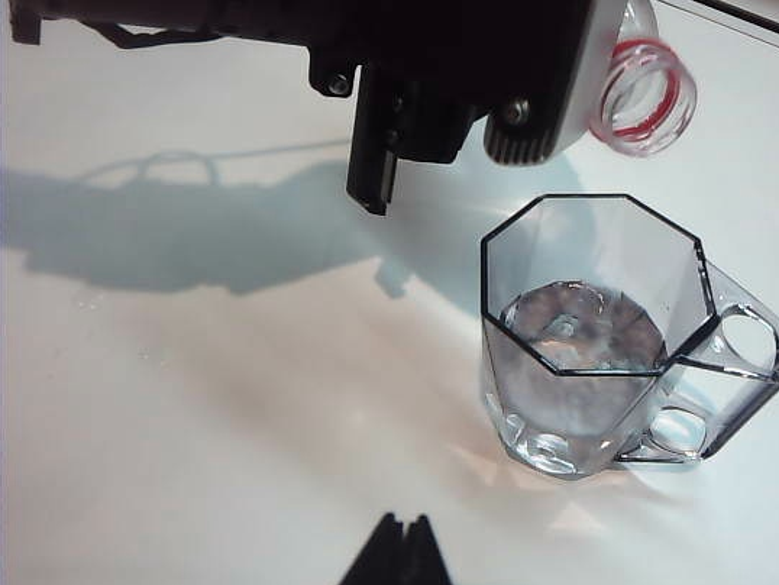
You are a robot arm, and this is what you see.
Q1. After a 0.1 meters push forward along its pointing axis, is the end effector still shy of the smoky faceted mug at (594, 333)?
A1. yep

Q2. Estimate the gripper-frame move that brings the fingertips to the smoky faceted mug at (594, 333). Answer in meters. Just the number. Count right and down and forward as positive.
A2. 0.062, 0.094, 0.185

